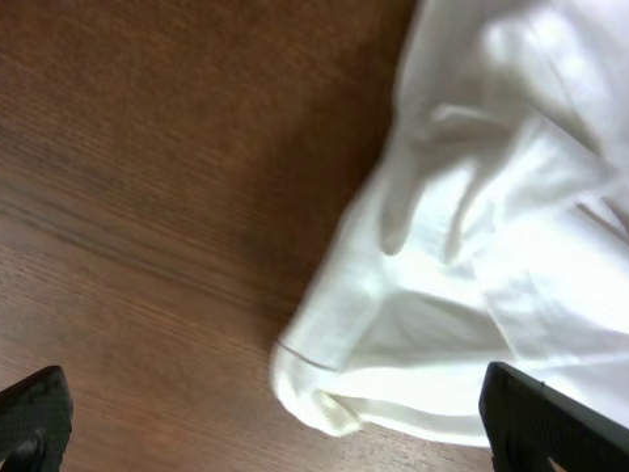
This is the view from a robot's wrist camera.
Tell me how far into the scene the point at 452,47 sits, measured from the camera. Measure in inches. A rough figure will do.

The depth is 7 inches.

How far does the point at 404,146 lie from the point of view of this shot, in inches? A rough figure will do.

That's 7 inches.

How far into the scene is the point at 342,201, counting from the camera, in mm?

Depth: 185 millimetres.

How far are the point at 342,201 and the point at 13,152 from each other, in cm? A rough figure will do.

Looks like 14 centimetres.

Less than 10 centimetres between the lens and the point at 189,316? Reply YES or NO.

NO.

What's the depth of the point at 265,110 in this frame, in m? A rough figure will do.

Somewhere near 0.17 metres.

